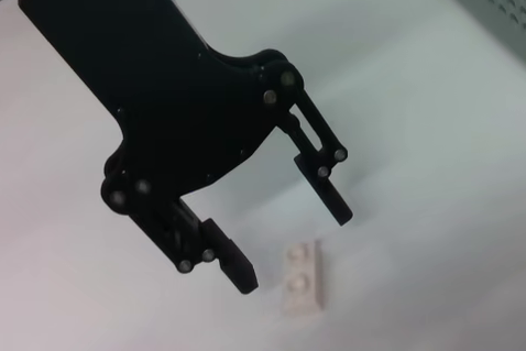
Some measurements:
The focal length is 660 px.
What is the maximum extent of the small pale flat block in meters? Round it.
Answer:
I make the small pale flat block about 0.03 m.
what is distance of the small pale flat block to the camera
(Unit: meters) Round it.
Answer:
The depth is 0.30 m.
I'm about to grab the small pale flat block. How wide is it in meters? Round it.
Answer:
0.02 m
